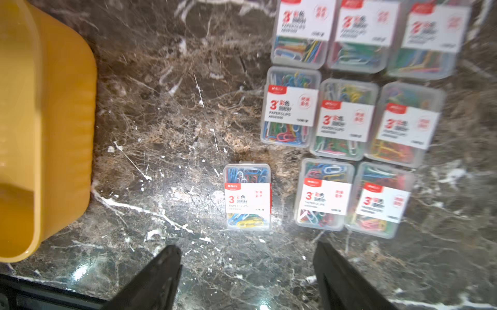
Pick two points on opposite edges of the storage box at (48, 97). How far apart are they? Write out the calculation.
True span ≈ 19.8 cm
Edges: (48, 15), (48, 237)
Span in the image = 237 - 15 = 222 px
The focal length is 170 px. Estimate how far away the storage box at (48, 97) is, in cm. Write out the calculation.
Depth = focal length · true span / span in the image = 170 · 19.8 / 222 = 15.2 cm
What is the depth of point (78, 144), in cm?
19.0
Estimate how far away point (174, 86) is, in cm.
19.9
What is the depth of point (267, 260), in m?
0.23
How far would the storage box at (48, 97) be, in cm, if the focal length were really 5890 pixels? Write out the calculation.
Depth = focal length · true span / span in the image = 5890 · 19.8 / 222 = 525.3 cm
